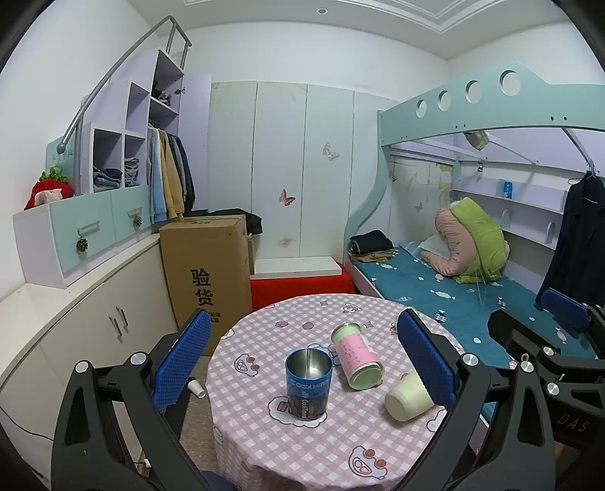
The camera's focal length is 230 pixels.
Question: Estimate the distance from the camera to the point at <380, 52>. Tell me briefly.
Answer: Approximately 153 cm.

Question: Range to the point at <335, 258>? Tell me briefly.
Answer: Roughly 203 cm from the viewpoint.

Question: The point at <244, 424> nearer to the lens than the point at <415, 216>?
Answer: Yes.

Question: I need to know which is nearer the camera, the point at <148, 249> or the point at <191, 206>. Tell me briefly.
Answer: The nearer one is the point at <148, 249>.

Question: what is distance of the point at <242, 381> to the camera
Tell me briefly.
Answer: I'd estimate 38 cm.

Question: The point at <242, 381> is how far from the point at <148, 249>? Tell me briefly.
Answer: They're about 91 cm apart.

